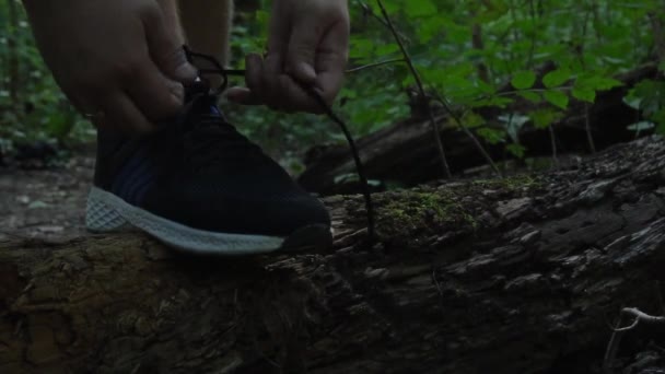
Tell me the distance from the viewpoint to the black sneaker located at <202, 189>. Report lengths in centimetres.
110.1 centimetres.

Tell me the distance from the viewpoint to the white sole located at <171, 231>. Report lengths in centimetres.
110.3 centimetres.

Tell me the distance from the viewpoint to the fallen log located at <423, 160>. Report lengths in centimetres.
217.2 centimetres.

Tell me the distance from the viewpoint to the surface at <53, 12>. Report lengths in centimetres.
99.6 centimetres.

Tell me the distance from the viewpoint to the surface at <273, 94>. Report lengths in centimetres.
113.1 centimetres.

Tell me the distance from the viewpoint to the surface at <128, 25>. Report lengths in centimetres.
99.3 centimetres.

